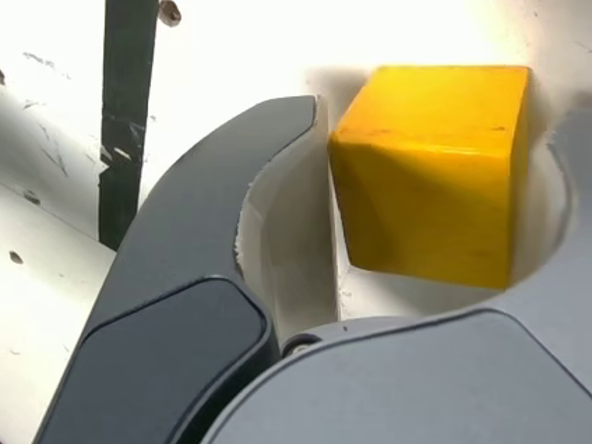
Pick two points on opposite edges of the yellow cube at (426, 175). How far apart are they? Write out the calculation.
Actual span: about 5.5 cm
Endpoints: (423, 278), (431, 66)
Apparent span = sqrt((431 - 423)^2 + (278 - 66)^2) = 212 px
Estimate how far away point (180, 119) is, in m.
0.196
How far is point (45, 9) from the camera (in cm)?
19.2
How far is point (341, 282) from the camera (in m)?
0.210
